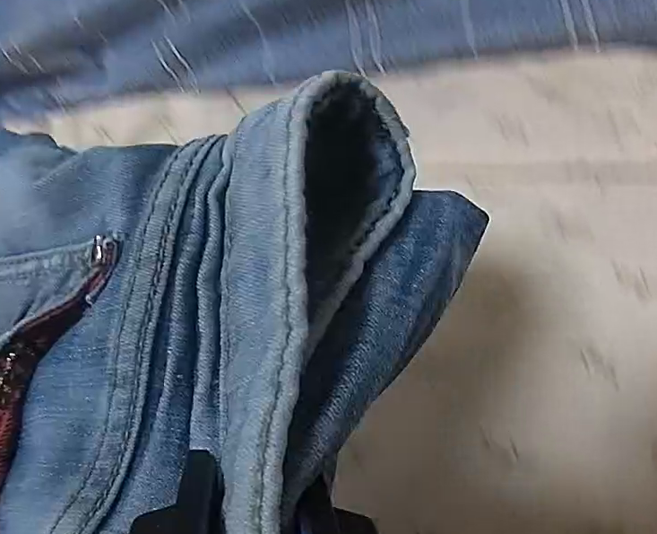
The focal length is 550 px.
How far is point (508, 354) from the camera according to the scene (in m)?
0.234

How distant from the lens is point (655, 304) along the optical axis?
8.59 inches

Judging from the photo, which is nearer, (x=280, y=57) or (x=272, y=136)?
(x=272, y=136)

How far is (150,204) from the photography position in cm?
15.7

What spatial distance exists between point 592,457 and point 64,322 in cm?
19.7

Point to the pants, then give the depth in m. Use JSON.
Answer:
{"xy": [201, 332], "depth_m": 0.128}

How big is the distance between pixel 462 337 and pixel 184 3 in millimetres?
343

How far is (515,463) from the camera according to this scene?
201mm

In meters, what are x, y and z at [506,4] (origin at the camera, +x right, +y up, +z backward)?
(0.130, 0.184, -0.342)

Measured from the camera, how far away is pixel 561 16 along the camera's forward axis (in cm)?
32.6

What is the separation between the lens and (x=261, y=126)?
4.98 inches

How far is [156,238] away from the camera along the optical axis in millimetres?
146

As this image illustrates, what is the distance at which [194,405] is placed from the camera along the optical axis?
12.2cm

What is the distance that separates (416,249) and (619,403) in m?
0.139

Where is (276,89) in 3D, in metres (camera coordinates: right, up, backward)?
(-0.039, 0.145, -0.433)

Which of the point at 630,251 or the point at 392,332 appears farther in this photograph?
the point at 630,251

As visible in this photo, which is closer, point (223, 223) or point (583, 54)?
point (223, 223)

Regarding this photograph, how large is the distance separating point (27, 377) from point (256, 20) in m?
0.341
